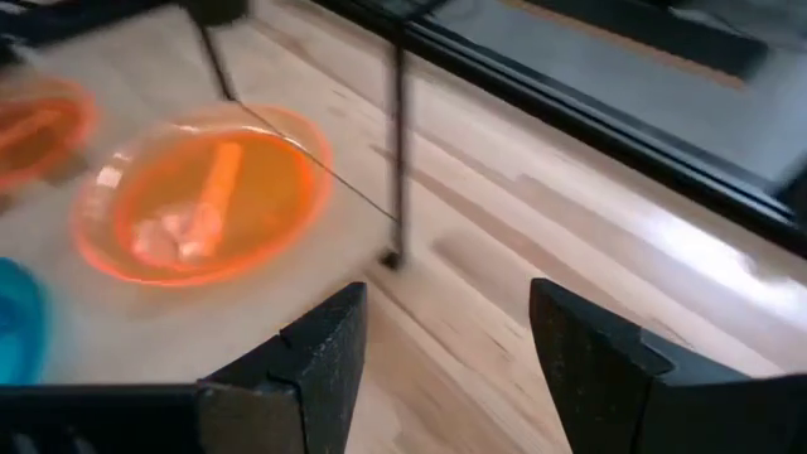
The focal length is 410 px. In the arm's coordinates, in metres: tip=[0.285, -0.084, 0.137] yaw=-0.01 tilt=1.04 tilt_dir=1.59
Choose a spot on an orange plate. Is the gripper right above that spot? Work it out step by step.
Orange plate: pixel (149, 182)
Spot straight below the gripper: (442, 433)
Offset right in the picture ≈ -0.192 m
Offset up in the picture ≈ 0.143 m
Picture right, in the arm's axes = (cos(yaw), sin(yaw)) = (cos(-0.01), sin(-0.01)) = (1.000, -0.010)
Picture up, in the arm's axes = (-sin(yaw), cos(yaw)) = (0.010, 1.000)
Move = offset right * picture right + offset up * picture up = -0.192 * (1.000, -0.010) + 0.143 * (0.010, 1.000) = (-0.191, 0.145) m
New position = tip + move = (0.285, -0.084) + (-0.191, 0.145) = (0.094, 0.061) m
Length of the move = sqrt((-0.191)^2 + 0.145^2) = 0.240 m
Lined up (within 0.02 m)? 0.240 >= 0.02, so no
